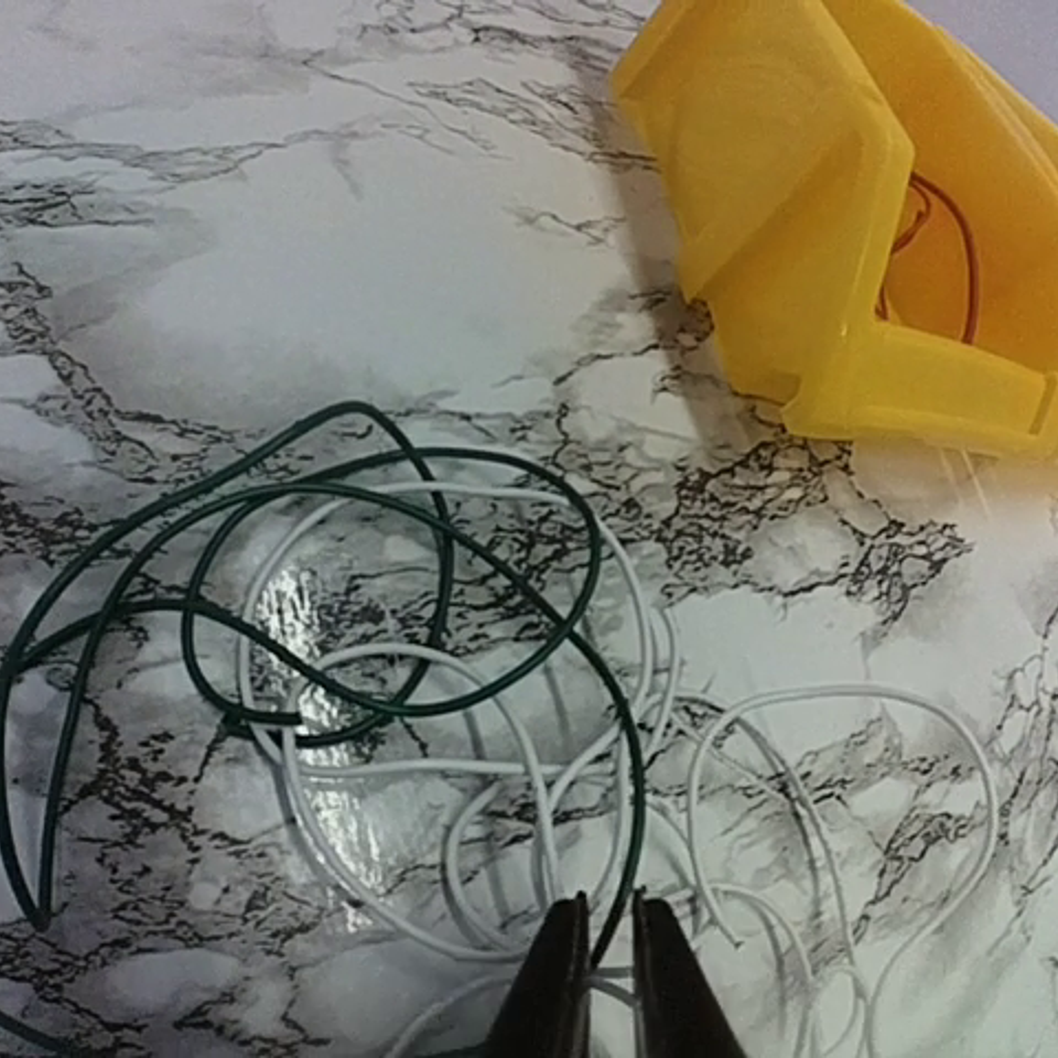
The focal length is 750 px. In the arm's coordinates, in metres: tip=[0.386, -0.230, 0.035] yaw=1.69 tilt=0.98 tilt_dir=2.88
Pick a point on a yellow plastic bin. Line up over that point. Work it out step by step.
Yellow plastic bin: at (779, 111)
Spot straight below the gripper: (533, 922)
Error right in the picture: about 0.032 m
Error up in the picture: about 0.169 m
Picture right, in the arm's axes = (cos(yaw), sin(yaw)) = (cos(1.69), sin(1.69)) = (-0.119, 0.993)
Picture up, in the arm's axes = (-sin(yaw), cos(yaw)) = (-0.993, -0.119)
Move = error right * picture right + error up * picture up = 0.032 * (-0.119, 0.993) + 0.169 * (-0.993, -0.119) = (-0.172, 0.012) m
New position = tip + move = (0.386, -0.230) + (-0.172, 0.012) = (0.214, -0.218) m
Length of the move = sqrt((-0.172)^2 + 0.012^2) = 0.172 m
Already lined up (within 0.02 m)? 0.172 >= 0.02, so no
